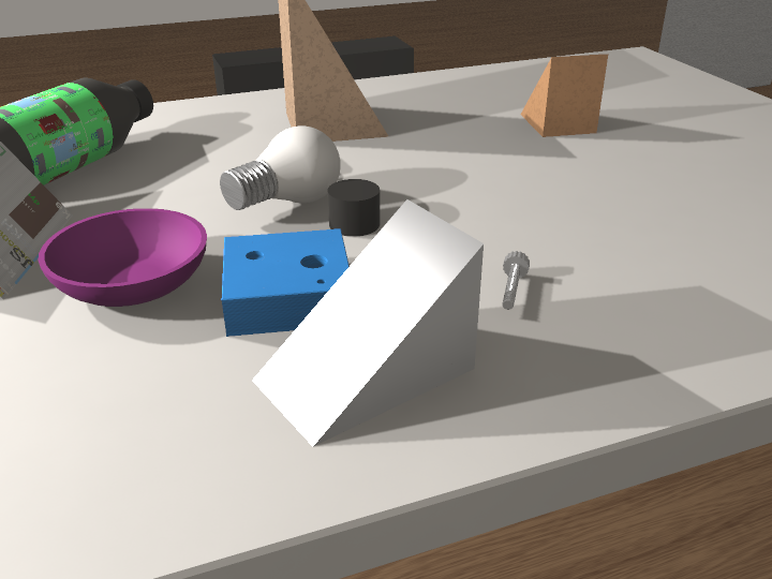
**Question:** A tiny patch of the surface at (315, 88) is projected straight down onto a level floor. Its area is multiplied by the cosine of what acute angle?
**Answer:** 90 degrees

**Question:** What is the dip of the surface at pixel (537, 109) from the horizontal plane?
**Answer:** 90 degrees

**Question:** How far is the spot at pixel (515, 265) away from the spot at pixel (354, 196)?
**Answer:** 10.8 centimetres

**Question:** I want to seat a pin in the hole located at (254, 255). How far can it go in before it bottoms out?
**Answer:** 0.3 centimetres

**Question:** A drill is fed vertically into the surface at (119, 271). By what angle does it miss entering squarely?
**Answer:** 0 degrees

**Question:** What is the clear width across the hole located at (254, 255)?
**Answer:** 0.9 centimetres

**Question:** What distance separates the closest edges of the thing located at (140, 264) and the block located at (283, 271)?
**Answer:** 0.9 centimetres

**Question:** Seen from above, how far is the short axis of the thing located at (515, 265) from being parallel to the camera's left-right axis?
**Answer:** 14 degrees

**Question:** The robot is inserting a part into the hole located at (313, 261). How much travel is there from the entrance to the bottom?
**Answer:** 0.6 centimetres

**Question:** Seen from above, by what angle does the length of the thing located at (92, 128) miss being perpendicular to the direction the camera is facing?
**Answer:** 62 degrees

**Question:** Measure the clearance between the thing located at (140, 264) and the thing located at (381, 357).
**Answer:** 7.4 centimetres

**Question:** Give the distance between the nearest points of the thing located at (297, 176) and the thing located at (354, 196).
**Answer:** 1.0 centimetres

